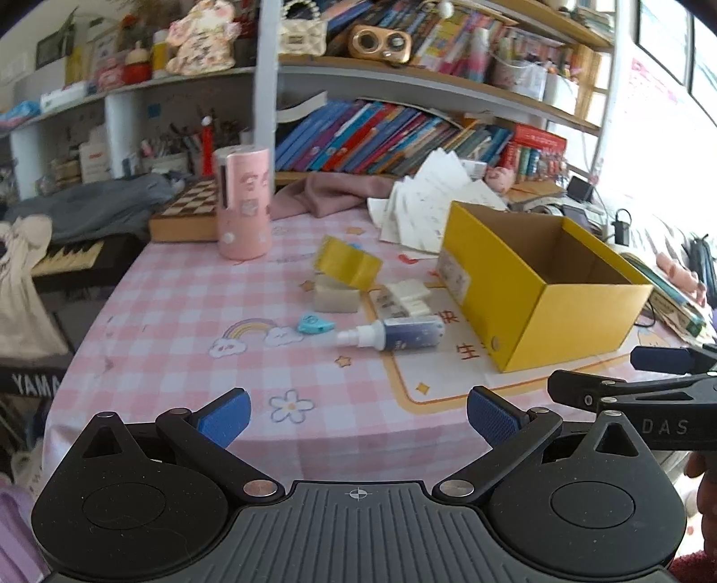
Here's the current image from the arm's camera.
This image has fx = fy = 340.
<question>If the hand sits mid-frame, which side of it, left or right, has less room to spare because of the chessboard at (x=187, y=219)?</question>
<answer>left</answer>
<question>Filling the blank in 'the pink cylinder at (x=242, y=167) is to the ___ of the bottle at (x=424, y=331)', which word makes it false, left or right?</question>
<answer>right</answer>
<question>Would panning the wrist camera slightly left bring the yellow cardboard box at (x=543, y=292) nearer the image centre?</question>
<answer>no</answer>
